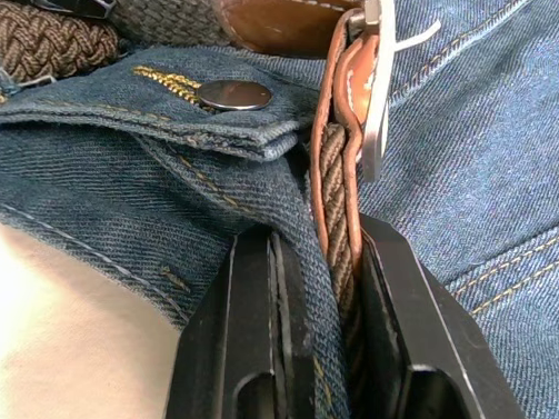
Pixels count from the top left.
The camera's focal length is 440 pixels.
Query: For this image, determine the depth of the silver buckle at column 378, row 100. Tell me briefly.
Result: Close to 78 mm.
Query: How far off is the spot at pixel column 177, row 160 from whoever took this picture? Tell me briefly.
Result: Estimated at 92 mm.
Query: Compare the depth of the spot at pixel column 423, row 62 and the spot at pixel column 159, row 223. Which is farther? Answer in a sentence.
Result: My answer is the spot at pixel column 423, row 62.
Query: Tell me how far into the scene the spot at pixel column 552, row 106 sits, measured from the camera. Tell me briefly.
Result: 140 mm or so.
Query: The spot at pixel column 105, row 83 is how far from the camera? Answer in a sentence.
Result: It's about 103 mm away.
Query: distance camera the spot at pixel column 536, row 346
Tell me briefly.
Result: About 116 mm from the camera.
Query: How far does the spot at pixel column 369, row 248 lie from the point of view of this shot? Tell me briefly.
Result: Approximately 73 mm.
